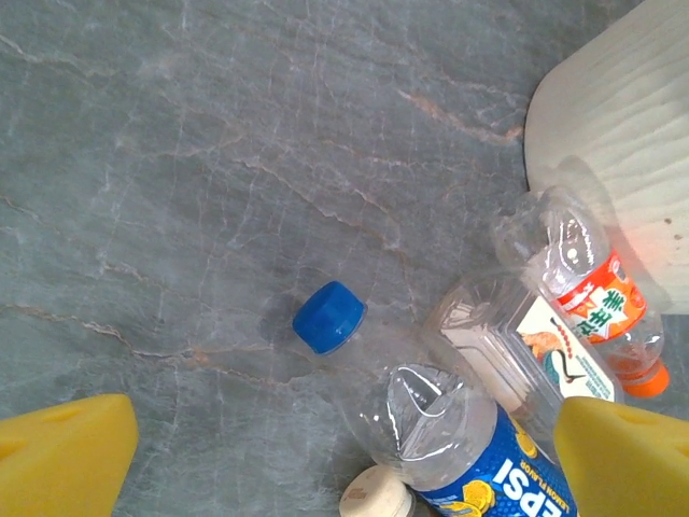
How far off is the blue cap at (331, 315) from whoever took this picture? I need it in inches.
Roughly 7.0in.
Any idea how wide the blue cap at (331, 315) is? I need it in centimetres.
Roughly 2.9cm.
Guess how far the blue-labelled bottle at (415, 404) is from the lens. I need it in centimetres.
Depth: 18.0cm.
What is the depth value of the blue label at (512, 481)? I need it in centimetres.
Estimated at 18.7cm.
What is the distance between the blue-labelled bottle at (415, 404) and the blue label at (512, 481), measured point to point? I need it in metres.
It comes to 0.059m.
